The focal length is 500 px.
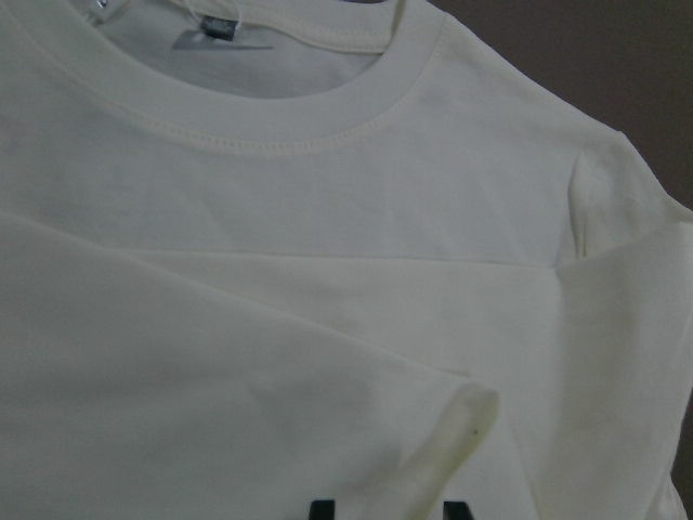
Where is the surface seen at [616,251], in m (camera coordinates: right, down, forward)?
(0.120, -0.003, 0.223)

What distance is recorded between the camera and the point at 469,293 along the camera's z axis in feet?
0.706

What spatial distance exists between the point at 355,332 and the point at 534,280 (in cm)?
9.4

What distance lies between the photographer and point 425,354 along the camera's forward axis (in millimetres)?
198

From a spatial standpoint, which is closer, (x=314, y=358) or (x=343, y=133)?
(x=314, y=358)

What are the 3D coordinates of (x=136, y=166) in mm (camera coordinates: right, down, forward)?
(-76, -33, 180)

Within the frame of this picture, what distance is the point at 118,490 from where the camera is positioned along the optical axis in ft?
0.486

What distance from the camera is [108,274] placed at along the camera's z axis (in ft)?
0.542

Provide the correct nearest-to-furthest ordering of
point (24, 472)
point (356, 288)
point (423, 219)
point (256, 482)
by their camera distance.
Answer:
point (24, 472) < point (256, 482) < point (356, 288) < point (423, 219)

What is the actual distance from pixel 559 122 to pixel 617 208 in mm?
55

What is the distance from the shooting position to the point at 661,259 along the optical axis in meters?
0.212

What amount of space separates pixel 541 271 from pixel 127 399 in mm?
181

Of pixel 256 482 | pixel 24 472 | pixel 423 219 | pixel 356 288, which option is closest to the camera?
pixel 24 472

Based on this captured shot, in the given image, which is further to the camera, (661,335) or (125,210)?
(661,335)

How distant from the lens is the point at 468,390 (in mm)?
200

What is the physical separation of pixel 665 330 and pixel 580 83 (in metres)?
0.152

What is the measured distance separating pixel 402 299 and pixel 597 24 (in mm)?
232

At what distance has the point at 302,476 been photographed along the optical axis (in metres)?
0.168

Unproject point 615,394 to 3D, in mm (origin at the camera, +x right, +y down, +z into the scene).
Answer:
(109, 55, 203)

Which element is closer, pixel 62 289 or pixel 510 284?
pixel 62 289

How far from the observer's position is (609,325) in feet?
0.702

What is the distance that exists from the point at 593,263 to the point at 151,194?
0.191 metres

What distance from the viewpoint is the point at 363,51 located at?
0.766 ft
